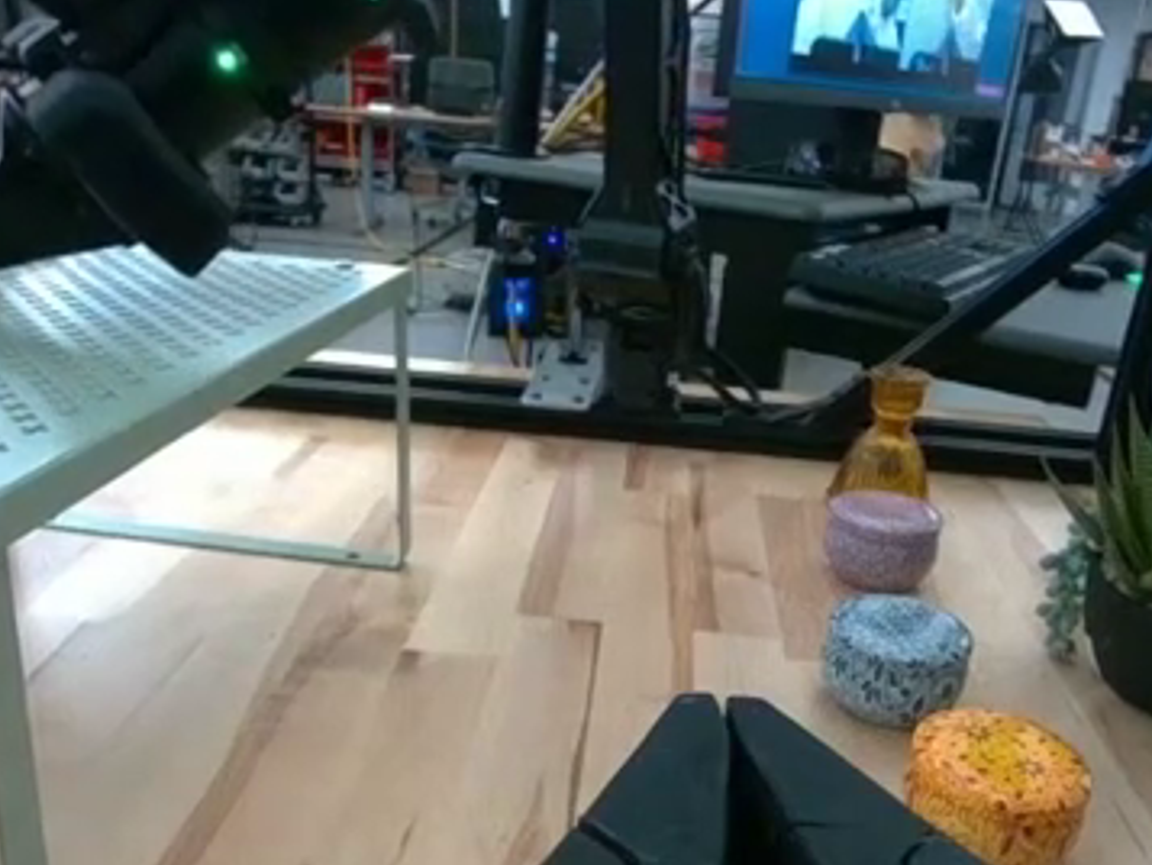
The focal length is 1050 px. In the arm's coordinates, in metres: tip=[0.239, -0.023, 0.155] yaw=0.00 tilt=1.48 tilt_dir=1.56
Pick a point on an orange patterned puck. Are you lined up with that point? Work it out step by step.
Orange patterned puck: pixel (995, 776)
Going straight down, the gripper lands: below the image
Gap right in the image ≈ 0.128 m
Gap up in the image ≈ 0.203 m
Image right, in the arm's axes = (cos(yaw), sin(yaw)) = (cos(0.00), sin(0.00)) = (1.000, 0.000)
Image up, in the arm's axes = (-sin(yaw), cos(yaw)) = (0.000, 1.000)
Move = gap right × image right + gap up × image up = 0.128 × (1.000, 0.000) + 0.203 × (0.000, 1.000) = (0.128, 0.203) m
Goal = tip + move = (0.239, -0.023) + (0.128, 0.203) = (0.367, 0.180) m
Distance to move = √(0.128² + 0.203²) = 0.240 m
Lined up (within 0.02 m)? 0.240 ≥ 0.02, so no
